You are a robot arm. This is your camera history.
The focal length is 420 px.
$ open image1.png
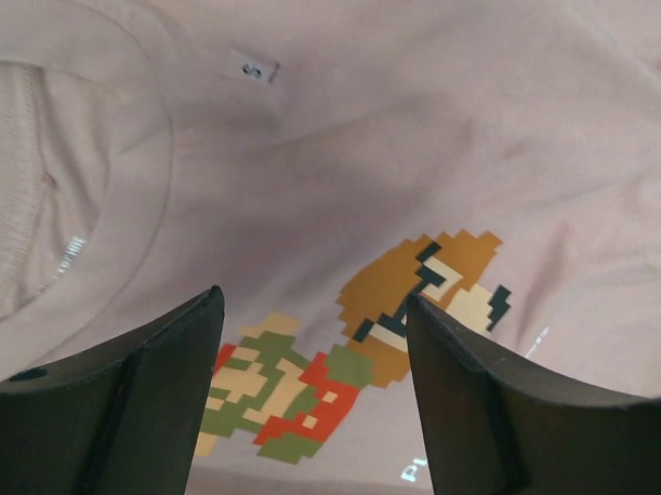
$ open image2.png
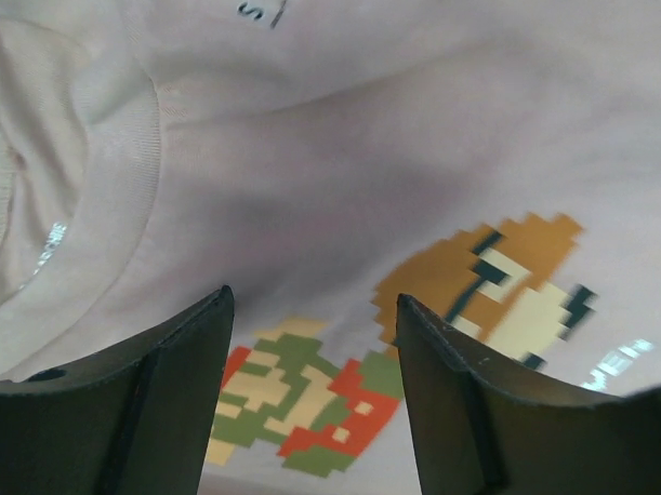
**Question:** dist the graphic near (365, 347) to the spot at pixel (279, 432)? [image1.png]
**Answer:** 70 millimeters

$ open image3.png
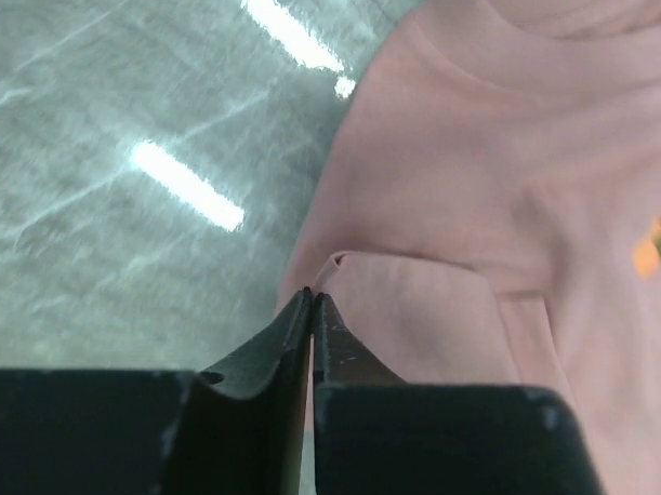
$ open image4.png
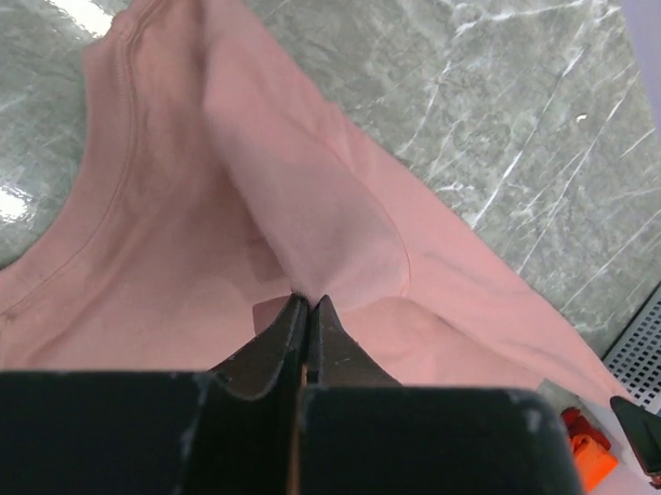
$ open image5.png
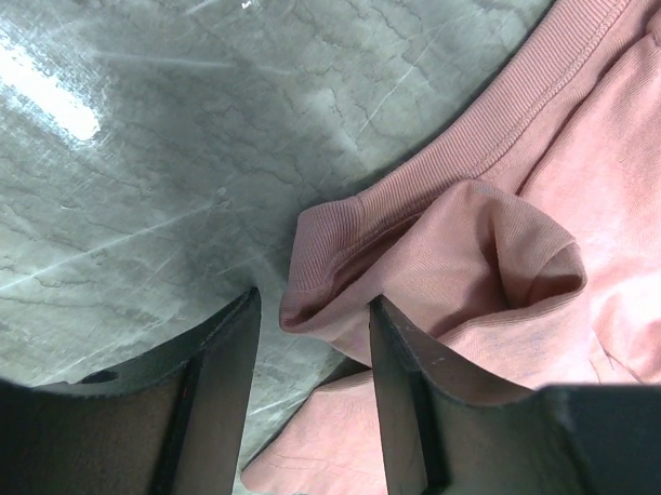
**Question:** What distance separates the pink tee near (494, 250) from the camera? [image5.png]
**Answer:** 151 millimeters

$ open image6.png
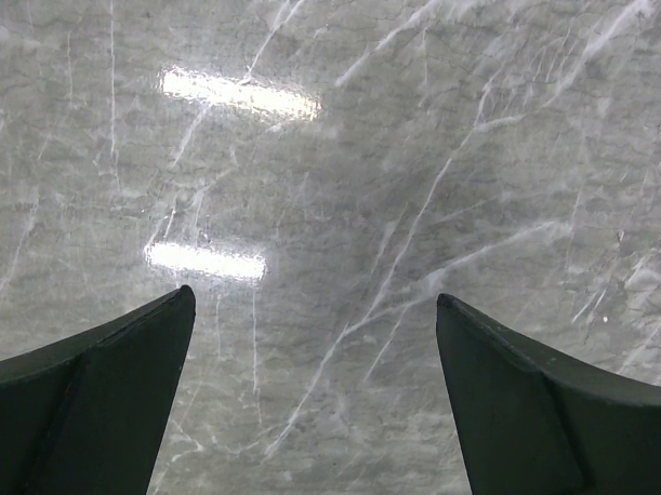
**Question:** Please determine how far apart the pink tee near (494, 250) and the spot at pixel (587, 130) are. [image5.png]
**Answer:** 55 millimeters

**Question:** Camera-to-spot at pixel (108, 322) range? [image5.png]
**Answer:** 140 millimeters

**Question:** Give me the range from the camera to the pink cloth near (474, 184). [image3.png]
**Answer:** 187 millimeters

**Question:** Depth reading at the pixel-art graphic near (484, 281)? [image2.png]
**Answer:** 186 millimeters

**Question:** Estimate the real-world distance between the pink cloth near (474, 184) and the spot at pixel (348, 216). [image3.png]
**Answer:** 57 millimeters

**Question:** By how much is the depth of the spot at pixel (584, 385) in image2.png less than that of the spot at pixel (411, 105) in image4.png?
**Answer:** 108 millimeters

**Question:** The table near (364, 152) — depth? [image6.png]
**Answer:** 245 millimeters

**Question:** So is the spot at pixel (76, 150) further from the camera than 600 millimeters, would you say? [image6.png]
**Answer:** No

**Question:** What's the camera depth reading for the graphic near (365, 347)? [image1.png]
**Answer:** 234 millimeters

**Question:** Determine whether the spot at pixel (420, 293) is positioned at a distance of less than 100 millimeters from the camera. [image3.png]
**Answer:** No

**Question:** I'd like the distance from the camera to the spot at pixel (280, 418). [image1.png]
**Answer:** 236 millimeters

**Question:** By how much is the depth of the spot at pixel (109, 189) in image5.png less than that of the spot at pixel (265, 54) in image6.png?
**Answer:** 113 millimeters

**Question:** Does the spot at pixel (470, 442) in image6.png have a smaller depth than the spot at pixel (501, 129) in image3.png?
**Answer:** Yes

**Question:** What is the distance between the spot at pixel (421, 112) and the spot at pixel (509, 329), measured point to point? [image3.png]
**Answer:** 113 millimeters

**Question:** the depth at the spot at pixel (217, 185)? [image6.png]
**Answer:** 246 millimeters

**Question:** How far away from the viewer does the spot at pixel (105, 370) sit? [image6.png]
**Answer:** 92 millimeters

